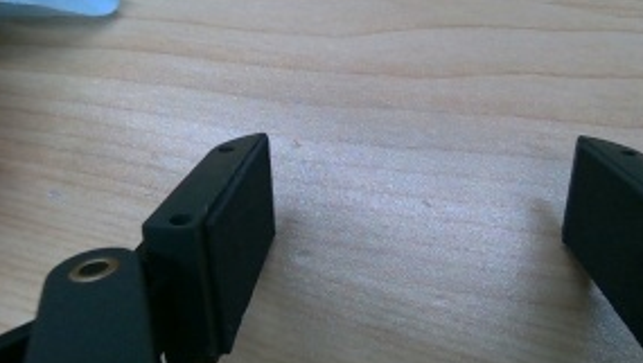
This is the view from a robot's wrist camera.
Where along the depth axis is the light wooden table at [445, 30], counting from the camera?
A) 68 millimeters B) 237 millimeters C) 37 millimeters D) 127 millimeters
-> D
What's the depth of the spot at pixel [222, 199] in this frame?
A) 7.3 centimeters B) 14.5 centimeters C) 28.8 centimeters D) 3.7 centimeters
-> A
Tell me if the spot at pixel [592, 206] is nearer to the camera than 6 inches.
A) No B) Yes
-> B
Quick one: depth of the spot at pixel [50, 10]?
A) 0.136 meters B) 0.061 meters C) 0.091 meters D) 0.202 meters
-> A
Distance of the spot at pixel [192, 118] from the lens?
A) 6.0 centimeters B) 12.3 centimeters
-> B
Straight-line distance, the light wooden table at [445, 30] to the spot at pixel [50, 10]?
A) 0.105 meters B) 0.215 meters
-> A
